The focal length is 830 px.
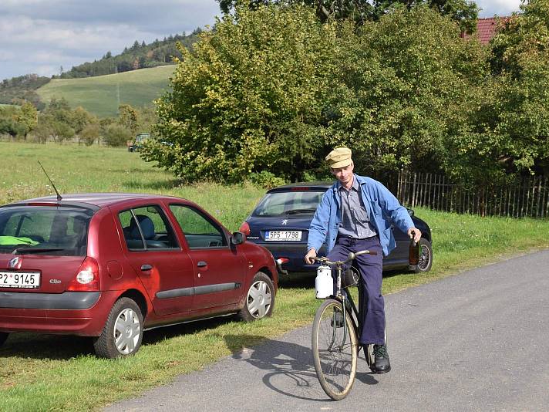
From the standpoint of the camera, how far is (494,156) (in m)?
24.7

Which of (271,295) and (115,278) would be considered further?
(271,295)

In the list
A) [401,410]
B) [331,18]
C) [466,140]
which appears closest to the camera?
[401,410]

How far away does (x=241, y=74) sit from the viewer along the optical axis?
29.1 m

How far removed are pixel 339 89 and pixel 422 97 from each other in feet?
8.93

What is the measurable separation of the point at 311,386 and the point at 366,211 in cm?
150

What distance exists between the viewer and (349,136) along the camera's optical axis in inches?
1076

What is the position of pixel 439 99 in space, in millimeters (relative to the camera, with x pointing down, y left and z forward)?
(-3421, -5312, 26786)

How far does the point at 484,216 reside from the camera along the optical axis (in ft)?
82.2

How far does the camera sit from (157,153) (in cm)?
3143

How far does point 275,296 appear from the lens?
35.1ft

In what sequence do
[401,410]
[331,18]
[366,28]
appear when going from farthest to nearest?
[331,18], [366,28], [401,410]

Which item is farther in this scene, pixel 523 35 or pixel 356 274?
pixel 523 35

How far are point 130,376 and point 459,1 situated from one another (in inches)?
1489

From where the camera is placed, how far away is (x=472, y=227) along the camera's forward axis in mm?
20961

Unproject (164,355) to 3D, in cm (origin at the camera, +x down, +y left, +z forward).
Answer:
(140, 103, 782)

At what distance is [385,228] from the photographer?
686 cm

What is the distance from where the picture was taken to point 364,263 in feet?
22.1

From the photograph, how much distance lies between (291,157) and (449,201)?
20.1 feet

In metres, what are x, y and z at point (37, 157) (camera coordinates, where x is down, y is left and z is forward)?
(-3.40, 16.73, 58.88)

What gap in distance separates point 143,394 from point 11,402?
38.5 inches

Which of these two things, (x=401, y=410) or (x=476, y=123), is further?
(x=476, y=123)

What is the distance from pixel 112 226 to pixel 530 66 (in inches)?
743
